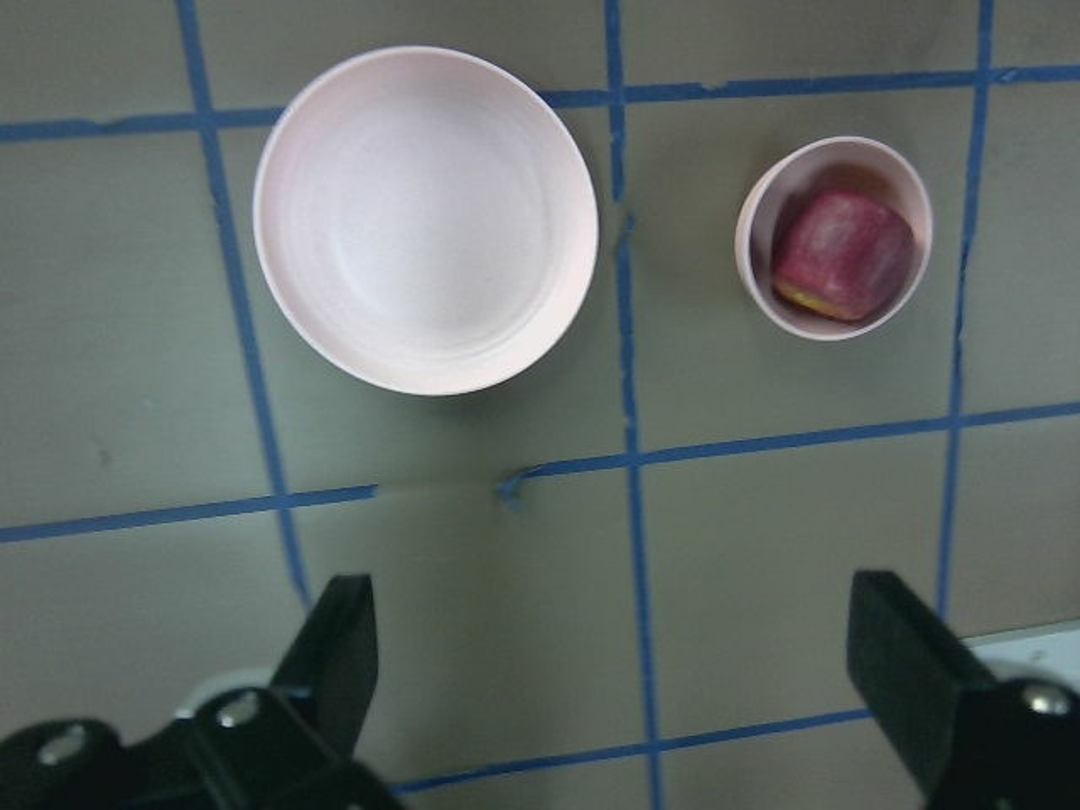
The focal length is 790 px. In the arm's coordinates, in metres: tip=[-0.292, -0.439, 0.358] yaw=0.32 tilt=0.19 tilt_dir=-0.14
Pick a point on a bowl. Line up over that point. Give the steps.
Bowl: at (868, 167)
Going straight down, the gripper lands at: (487, 305)
Gap right in the image: about 0.238 m
Gap up in the image: about 0.078 m
Image right, in the arm's axes = (cos(yaw), sin(yaw)) = (cos(0.32), sin(0.32)) = (0.949, 0.315)
Image up, in the arm's axes = (-sin(yaw), cos(yaw)) = (-0.315, 0.949)
Move = gap right * image right + gap up * image up = 0.238 * (0.949, 0.315) + 0.078 * (-0.315, 0.949) = (0.201, 0.149) m
Goal = tip + move = (-0.292, -0.439) + (0.201, 0.149) = (-0.091, -0.290) m
Length of the move = sqrt(0.201^2 + 0.149^2) = 0.250 m
Lined up before moving (within 0.02 m)? 0.250 >= 0.02, so no
